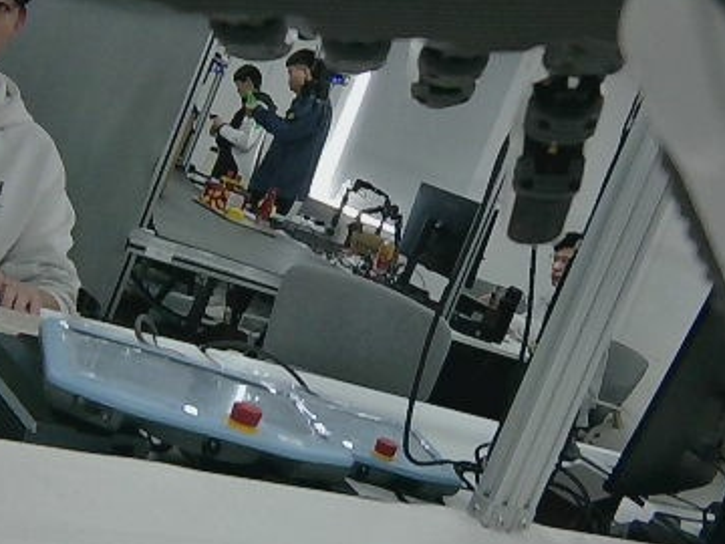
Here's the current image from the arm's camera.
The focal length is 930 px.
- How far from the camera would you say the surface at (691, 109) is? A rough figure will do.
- The camera is 8 cm from the surface at (691, 109).
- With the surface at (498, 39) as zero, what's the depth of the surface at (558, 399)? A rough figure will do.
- About 80 cm further away.
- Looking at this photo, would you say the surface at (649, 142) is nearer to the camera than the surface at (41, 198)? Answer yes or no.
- yes
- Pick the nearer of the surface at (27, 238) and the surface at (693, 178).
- The surface at (693, 178) is nearer.
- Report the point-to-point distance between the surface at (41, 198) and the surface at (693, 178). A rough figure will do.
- Straight line: 164 cm.
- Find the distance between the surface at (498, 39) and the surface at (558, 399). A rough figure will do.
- My estimate is 84 cm.
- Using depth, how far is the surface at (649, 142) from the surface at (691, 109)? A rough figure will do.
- They're about 86 cm apart.
